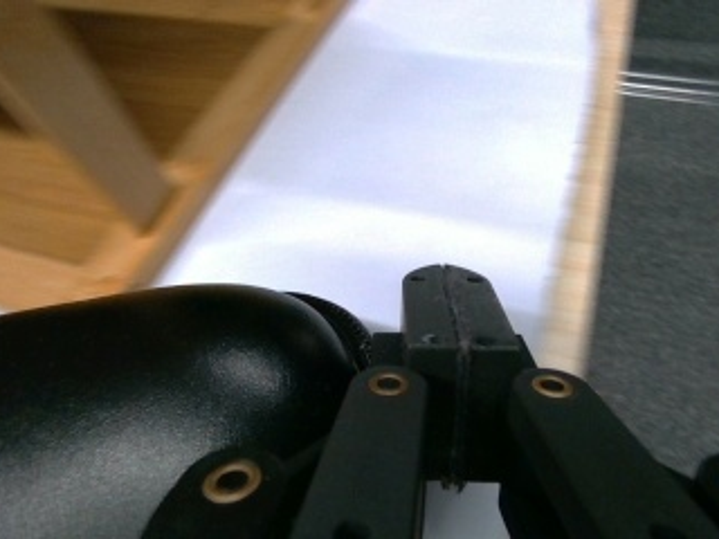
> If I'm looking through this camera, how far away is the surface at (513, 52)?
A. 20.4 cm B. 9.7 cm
A. 20.4 cm
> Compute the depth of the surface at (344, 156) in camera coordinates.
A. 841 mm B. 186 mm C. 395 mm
B. 186 mm
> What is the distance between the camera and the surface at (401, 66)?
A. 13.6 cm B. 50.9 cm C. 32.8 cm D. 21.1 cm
D. 21.1 cm
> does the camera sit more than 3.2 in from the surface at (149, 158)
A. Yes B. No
A. Yes
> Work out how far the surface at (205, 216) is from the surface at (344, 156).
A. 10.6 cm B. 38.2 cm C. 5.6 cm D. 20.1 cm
C. 5.6 cm
